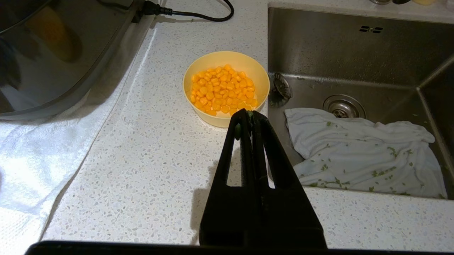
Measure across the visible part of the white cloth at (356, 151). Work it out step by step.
Physical size ≈ 36.1 cm
Opposite edges: (293, 145), (436, 159)
Size in the image = √((436 − 293)² + (159 − 145)²) = 144 px
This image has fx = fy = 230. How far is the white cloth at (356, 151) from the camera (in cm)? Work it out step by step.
Depth = focal length × physical size ÷ size in the image = 230 × 36.1 ÷ 144 = 57.7 cm
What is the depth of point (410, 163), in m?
0.550
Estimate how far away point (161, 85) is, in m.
0.398
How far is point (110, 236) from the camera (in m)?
0.287
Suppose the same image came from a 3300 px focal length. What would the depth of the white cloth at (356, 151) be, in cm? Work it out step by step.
Depth = focal length × physical size ÷ size in the image = 3300 × 36.1 ÷ 144 = 827.3 cm
